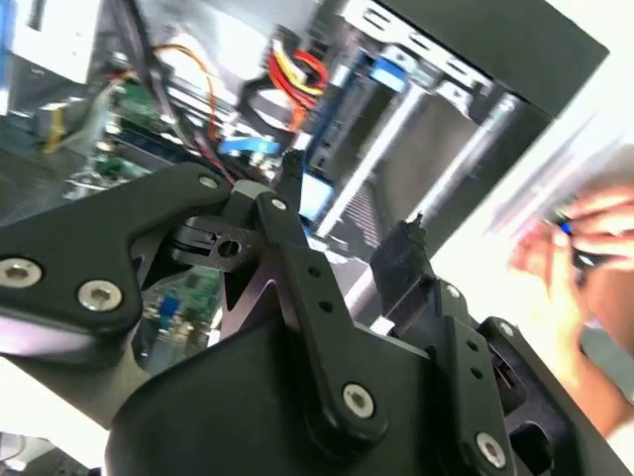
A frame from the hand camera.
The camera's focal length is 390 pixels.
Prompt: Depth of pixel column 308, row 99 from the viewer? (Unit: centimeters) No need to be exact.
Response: 18

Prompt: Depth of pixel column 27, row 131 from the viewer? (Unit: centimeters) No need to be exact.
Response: 37

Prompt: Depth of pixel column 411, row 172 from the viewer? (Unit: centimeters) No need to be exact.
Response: 32

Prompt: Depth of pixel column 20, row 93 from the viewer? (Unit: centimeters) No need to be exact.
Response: 21

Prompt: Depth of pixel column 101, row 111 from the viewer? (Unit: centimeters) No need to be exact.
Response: 35

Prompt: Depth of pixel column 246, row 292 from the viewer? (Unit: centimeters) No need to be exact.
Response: 10

